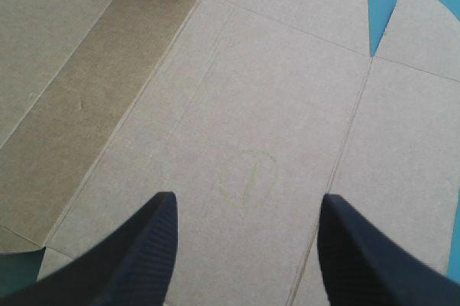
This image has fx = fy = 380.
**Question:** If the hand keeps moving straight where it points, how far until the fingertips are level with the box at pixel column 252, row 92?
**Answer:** The box at pixel column 252, row 92: 243 mm.

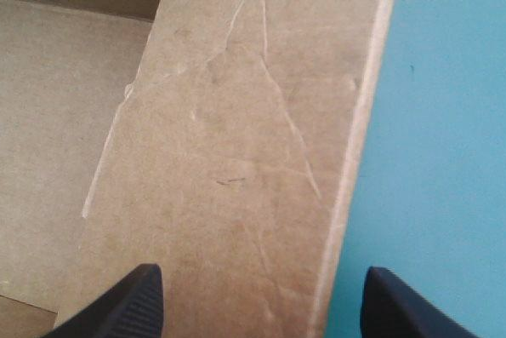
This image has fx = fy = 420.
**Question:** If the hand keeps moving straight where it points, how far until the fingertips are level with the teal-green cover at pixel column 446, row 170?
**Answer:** The teal-green cover at pixel column 446, row 170: 108 mm.

